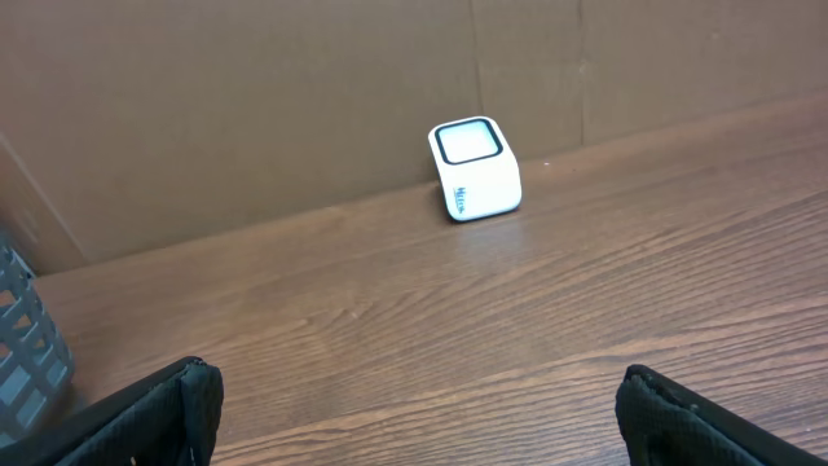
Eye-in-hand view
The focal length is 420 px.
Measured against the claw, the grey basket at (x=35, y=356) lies left.
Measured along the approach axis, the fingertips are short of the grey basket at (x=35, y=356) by 6.4 in.
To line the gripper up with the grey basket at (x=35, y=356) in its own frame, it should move 10.9 in left and 5.6 in down.
